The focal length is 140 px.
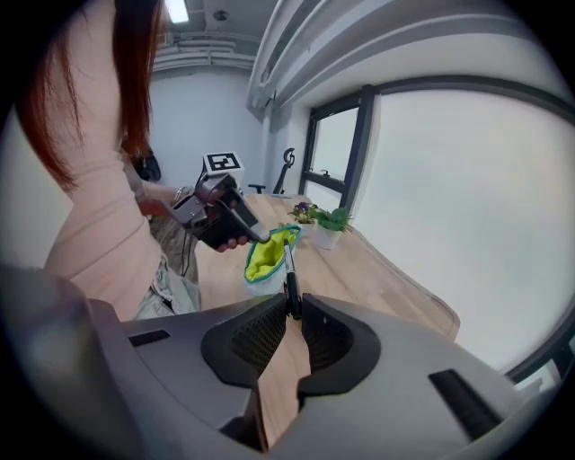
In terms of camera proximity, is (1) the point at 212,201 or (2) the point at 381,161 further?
(2) the point at 381,161

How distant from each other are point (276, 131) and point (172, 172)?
7.012 feet

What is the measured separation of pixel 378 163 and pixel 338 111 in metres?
0.740

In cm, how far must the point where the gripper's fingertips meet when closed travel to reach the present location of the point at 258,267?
10.6

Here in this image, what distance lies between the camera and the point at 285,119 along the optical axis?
5.346 feet

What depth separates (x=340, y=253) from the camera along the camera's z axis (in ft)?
1.739

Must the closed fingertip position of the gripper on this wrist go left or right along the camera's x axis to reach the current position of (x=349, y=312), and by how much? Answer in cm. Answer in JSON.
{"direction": "right", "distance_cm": 4.2}

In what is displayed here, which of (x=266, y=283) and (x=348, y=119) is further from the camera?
(x=348, y=119)

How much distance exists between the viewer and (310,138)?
158.8 cm

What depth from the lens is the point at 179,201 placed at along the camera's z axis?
0.179 meters

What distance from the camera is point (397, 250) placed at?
807 millimetres

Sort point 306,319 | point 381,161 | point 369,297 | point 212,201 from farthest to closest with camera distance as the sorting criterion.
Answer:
point 381,161, point 369,297, point 212,201, point 306,319

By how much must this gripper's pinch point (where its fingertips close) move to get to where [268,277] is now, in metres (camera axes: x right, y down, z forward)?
(-0.030, 0.018, 0.085)

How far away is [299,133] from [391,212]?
1.466 metres

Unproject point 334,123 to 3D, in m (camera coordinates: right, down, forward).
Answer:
(0.437, -1.123, 1.200)

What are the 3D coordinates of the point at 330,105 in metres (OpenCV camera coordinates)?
(0.397, -1.340, 1.145)

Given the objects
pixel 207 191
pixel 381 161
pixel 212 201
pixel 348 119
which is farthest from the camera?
pixel 348 119

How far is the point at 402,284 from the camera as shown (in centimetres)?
39.5

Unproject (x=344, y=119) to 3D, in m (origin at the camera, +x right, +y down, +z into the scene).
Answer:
(0.493, -1.057, 1.061)

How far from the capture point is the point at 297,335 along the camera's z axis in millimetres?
242

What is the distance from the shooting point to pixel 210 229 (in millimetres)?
219

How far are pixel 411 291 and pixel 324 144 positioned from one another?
1617mm

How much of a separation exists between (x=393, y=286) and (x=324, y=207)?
1213 millimetres

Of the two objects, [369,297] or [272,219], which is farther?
[272,219]

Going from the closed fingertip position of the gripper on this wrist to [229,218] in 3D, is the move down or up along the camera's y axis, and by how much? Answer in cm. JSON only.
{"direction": "up", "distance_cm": 7.1}

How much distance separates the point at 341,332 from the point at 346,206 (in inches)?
46.80

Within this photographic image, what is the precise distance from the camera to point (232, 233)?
0.748 ft
